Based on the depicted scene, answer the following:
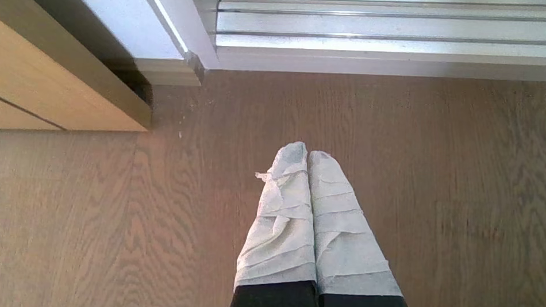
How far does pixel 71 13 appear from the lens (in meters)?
0.484

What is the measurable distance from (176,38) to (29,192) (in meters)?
0.367

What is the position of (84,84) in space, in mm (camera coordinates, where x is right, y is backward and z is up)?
(-222, -444, 81)

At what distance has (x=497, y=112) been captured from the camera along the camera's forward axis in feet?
2.055

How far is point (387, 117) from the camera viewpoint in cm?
63.3

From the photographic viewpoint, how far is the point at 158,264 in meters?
0.589

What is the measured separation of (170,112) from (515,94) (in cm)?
58.2

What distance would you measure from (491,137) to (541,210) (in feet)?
0.454

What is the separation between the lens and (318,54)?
2.005 ft

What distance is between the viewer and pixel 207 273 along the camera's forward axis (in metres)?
0.583

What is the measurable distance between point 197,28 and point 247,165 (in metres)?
0.225

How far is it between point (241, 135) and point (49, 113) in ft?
0.956

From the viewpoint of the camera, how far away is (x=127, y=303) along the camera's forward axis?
57.7 centimetres

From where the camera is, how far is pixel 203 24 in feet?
1.760

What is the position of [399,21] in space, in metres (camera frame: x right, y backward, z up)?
(0.200, -0.600, 0.207)

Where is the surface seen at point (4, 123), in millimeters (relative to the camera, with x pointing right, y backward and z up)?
(-442, -614, 49)

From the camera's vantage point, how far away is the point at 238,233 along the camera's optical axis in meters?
0.598

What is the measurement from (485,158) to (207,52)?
48.5 cm
